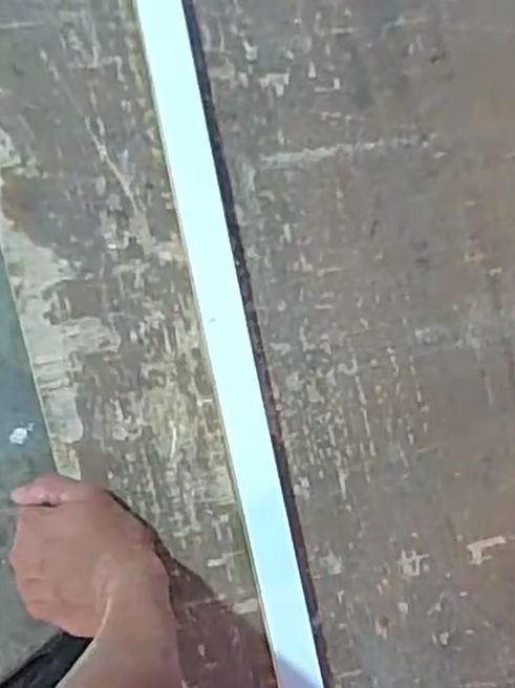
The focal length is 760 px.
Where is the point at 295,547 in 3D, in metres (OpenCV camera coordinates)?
(0.028, 0.150, 0.536)

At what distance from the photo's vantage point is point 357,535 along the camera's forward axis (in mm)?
565

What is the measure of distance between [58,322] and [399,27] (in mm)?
340

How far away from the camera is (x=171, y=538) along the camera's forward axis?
542 mm

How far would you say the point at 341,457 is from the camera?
575mm

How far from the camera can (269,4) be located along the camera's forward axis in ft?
2.062

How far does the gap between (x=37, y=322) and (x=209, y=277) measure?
125 mm

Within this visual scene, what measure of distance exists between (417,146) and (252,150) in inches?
5.08

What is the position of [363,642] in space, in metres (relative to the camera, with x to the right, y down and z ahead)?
(0.082, 0.229, 0.550)

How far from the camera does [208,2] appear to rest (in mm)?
620

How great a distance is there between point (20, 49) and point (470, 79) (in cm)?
33.2

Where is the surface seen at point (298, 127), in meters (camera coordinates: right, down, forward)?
(0.031, -0.150, 0.615)

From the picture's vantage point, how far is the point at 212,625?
534mm

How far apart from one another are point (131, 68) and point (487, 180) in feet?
0.909

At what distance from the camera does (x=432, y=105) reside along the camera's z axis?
25.21 inches

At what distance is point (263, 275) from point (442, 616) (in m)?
0.294

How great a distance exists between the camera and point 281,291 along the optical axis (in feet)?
1.937

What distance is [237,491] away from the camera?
0.543 meters
